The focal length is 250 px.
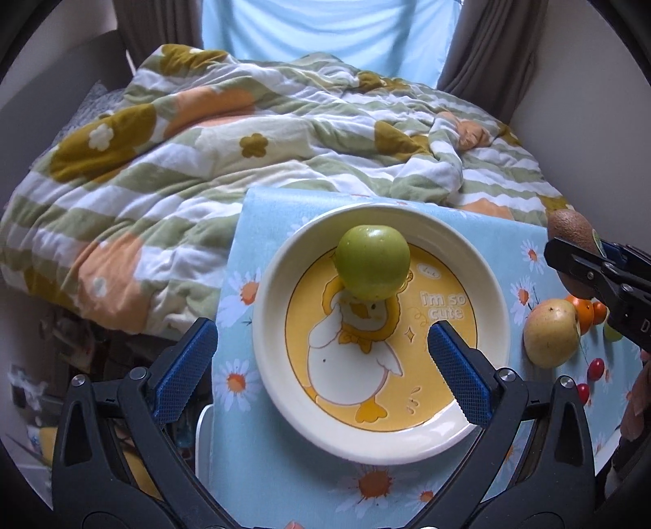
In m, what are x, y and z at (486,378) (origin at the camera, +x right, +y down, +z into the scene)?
(0.054, 0.043, 0.063)

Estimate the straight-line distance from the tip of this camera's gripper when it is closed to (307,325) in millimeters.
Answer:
53

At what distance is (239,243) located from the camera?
21.6cm

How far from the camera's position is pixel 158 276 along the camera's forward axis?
1.221 ft

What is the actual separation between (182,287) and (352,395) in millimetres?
328

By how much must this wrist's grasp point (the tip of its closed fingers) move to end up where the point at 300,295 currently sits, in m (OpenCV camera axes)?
(-0.018, 0.000, 0.058)

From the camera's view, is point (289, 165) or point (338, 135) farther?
point (338, 135)

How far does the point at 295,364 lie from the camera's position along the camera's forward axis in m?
0.161

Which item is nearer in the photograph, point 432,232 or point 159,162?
point 432,232

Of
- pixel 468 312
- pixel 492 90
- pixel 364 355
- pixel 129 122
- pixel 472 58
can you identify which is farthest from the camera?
pixel 492 90

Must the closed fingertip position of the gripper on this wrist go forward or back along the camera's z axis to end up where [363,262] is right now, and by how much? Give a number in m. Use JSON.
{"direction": "forward", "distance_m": 0.031}

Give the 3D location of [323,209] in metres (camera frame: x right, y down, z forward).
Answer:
(-0.001, -0.039, 0.247)

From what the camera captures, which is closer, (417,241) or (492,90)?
(417,241)

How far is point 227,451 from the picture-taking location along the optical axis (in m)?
0.124

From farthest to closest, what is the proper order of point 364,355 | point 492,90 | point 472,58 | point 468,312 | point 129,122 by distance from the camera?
1. point 492,90
2. point 472,58
3. point 129,122
4. point 468,312
5. point 364,355

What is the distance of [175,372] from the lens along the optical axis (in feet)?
0.221

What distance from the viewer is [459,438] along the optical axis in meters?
0.113

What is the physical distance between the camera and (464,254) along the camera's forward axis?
7.84 inches

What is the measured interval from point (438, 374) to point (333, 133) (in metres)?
0.562

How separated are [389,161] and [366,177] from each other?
0.100 meters

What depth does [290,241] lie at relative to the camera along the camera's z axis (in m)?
0.179

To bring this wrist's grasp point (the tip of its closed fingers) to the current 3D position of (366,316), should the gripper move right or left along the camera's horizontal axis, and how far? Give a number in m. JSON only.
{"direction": "right", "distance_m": 0.033}

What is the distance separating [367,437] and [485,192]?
66.5 centimetres

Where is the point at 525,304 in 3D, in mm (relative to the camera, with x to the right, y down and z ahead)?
(227, 63, 211)

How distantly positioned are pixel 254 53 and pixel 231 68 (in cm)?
68.7

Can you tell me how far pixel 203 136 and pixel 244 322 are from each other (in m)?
0.506

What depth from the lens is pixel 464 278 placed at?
202 millimetres
